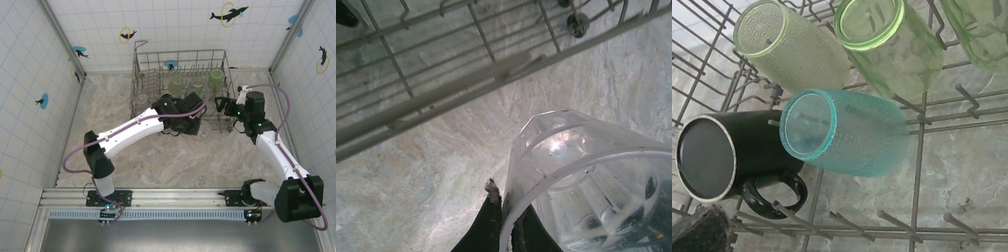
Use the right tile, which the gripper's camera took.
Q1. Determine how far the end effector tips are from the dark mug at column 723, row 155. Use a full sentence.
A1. The separation between the fingertips and the dark mug at column 723, row 155 measures 10.3 in.

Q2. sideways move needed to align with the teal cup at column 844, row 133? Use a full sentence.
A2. Measured sideways from the fingers, the position of the teal cup at column 844, row 133 is 1.4 in to the left.

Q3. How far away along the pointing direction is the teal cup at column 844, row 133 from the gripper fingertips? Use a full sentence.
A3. For the fingertips to be even with the teal cup at column 844, row 133, the arm must advance 5.8 in.

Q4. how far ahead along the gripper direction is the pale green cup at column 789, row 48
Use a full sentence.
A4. Moving straight along its axis, the tool tip reaches the level of the pale green cup at column 789, row 48 after 9.2 in.

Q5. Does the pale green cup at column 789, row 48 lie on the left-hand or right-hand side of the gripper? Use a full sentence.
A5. Horizontally, the pale green cup at column 789, row 48 is offset from the gripper to the left.

